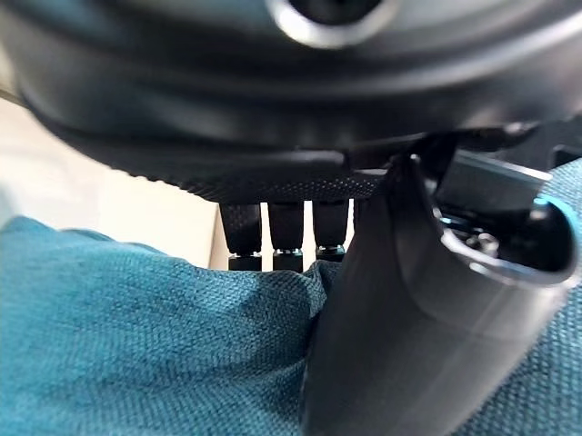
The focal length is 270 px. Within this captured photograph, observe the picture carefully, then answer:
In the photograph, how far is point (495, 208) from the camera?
0.199 ft

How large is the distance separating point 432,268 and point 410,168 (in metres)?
0.023

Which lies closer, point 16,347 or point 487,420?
point 487,420

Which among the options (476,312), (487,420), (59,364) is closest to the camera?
(476,312)

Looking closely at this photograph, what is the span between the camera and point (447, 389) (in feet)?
0.215

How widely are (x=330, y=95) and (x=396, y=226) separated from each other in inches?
1.23

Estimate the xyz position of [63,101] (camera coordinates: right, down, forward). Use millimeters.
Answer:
(-47, -25, 53)

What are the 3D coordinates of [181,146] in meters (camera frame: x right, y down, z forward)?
(-0.027, -0.018, 0.060)

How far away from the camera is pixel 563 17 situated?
40 millimetres

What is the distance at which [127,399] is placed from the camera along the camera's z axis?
8.6 centimetres

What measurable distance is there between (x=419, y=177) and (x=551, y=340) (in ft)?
0.207

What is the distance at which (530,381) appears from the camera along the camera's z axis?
0.242 feet

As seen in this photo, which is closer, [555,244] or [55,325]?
[555,244]

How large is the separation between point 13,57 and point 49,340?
3.98 inches

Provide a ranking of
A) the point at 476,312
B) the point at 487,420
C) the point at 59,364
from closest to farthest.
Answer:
1. the point at 476,312
2. the point at 487,420
3. the point at 59,364

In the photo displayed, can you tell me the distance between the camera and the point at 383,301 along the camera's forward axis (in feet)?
0.216

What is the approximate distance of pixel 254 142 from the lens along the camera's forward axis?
0.194ft

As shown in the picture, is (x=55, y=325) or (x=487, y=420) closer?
(x=487, y=420)

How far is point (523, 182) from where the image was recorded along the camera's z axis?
0.057m

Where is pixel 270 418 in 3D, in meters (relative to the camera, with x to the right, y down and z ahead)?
(-0.010, 0.059, 0.085)

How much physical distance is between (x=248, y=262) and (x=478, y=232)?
117 millimetres

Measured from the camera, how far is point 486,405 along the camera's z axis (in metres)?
0.075
